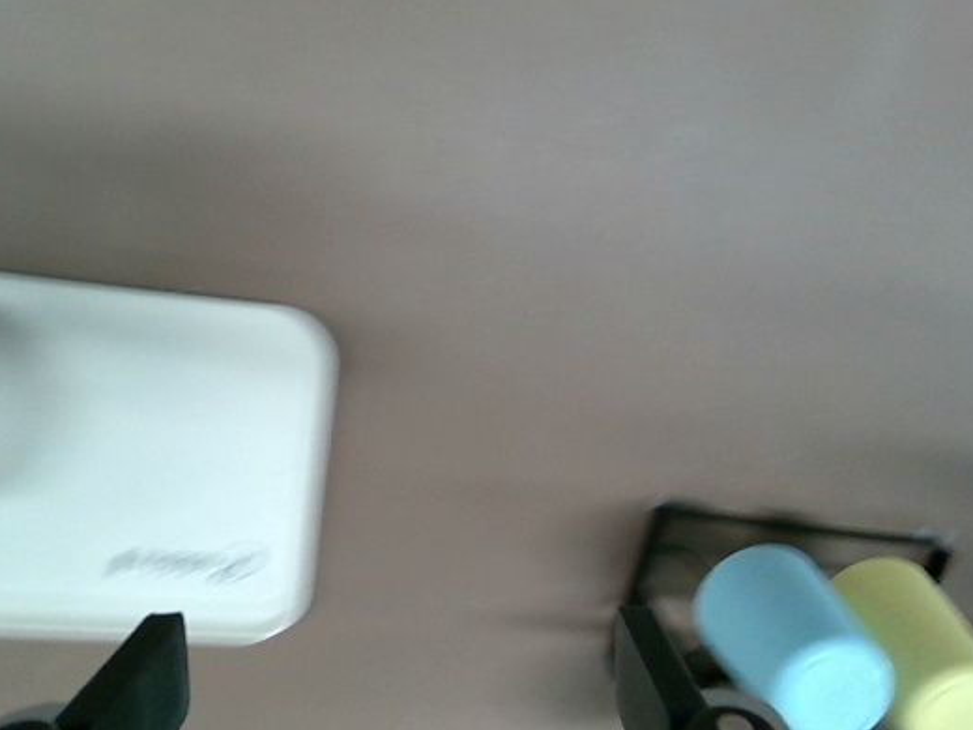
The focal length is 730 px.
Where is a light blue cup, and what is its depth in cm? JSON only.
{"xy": [775, 626], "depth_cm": 35.4}
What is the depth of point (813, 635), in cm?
34.0
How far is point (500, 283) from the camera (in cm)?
42.8
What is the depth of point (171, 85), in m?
0.373
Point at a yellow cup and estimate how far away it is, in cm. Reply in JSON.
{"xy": [958, 700], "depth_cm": 35.5}
